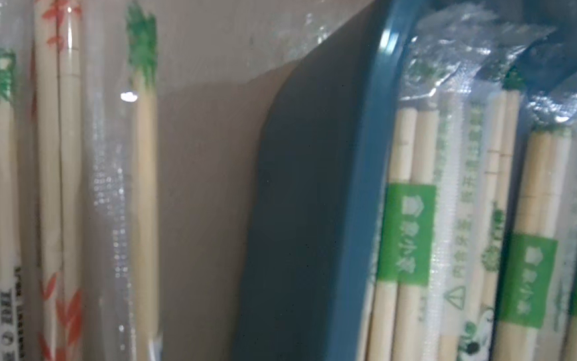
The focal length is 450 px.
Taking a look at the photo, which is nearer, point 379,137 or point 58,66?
point 379,137

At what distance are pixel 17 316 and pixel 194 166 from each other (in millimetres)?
60

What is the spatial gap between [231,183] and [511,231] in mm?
88

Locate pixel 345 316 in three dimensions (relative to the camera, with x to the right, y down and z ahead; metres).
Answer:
(0.008, 0.019, 0.070)

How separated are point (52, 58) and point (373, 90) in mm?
79

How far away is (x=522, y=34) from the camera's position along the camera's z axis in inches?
5.91

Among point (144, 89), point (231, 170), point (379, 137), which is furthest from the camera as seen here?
point (231, 170)

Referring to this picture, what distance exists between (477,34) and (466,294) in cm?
6.8

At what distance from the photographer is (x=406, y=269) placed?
0.457 feet

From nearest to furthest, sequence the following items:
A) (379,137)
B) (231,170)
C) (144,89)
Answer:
1. (379,137)
2. (144,89)
3. (231,170)

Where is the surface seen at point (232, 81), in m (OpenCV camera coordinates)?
(-0.017, -0.026, 0.130)

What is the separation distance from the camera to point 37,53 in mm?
104

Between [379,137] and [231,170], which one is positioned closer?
[379,137]

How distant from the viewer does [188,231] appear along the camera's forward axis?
122 mm

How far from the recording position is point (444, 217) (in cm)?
14.7

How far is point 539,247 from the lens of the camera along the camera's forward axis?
0.16 m

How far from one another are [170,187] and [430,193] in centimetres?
7.4

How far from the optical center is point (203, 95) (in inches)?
4.95

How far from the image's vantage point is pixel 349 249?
71 millimetres

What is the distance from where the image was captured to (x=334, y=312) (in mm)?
69

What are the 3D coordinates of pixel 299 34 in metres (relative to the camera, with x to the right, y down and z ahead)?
(0.001, -0.039, 0.140)

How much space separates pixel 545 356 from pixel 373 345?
56 millimetres
